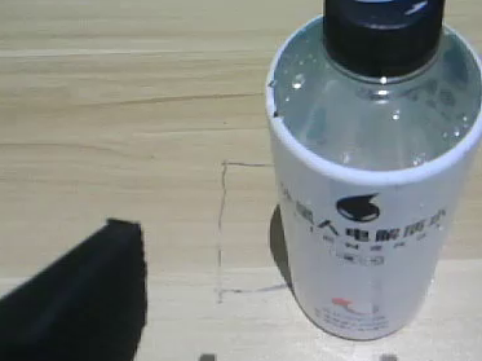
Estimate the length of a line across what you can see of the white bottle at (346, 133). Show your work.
Real span ≈ 5.9 cm
Edge pixels: (266, 105), (464, 176)
Span in pixels = sqrt((464 - 266)^2 + (176 - 105)^2) = 210 px
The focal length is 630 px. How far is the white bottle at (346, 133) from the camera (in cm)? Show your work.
Depth = focal length * real span / span in pixels = 630 * 5.9 / 210 = 17.7 cm
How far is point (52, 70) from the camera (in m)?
0.382
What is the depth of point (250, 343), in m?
0.290
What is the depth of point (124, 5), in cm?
41.1
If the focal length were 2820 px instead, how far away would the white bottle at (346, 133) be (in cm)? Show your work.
Depth = focal length * real span / span in pixels = 2820 * 5.9 / 210 = 79.2 cm
